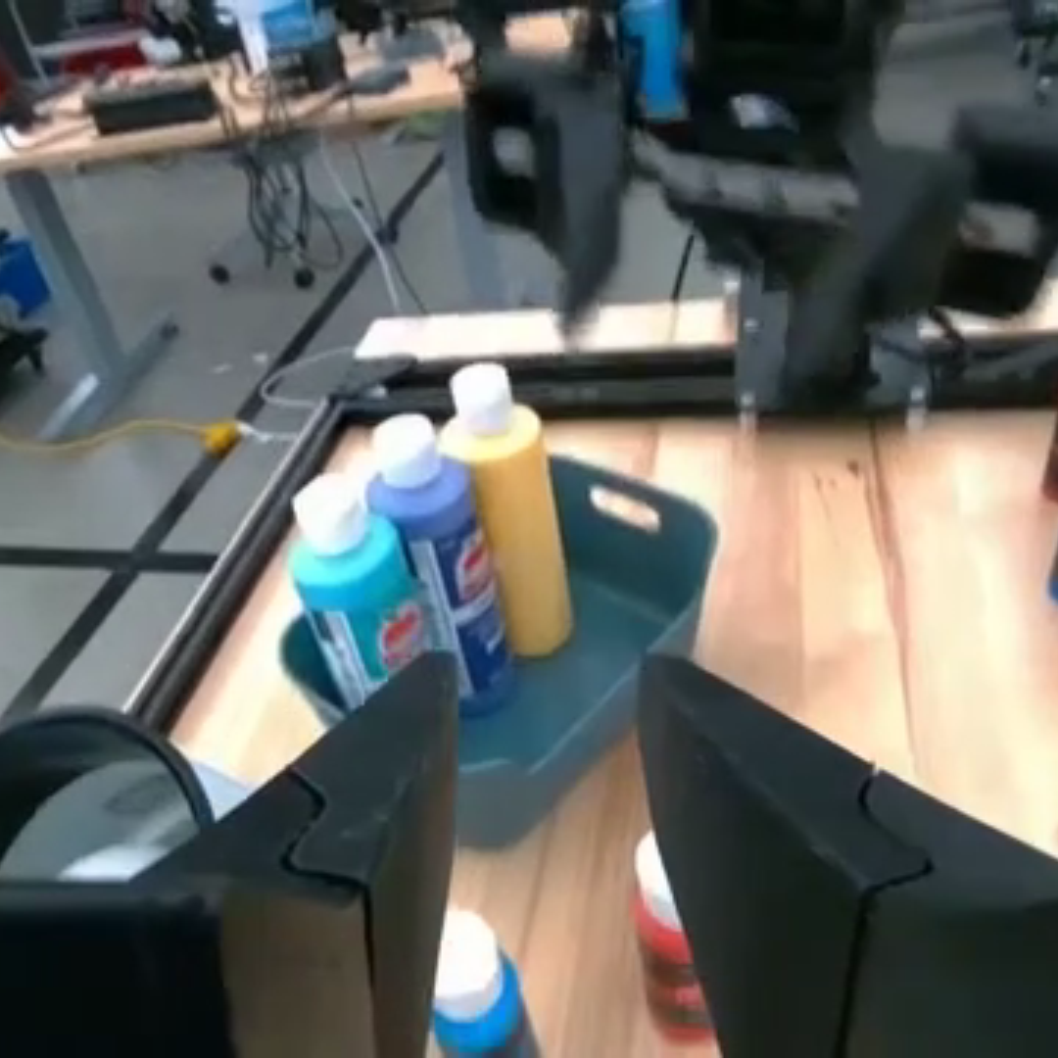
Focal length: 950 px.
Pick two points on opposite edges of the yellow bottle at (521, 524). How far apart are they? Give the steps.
Physical size ≈ 15.8 cm
Edges: (469, 369), (562, 642)
Size in pixels = sqrt((562 - 469)^2 + (642 - 369)^2) = 288 px
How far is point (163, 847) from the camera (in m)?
0.267
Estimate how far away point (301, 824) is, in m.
0.067
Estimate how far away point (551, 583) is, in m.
0.495
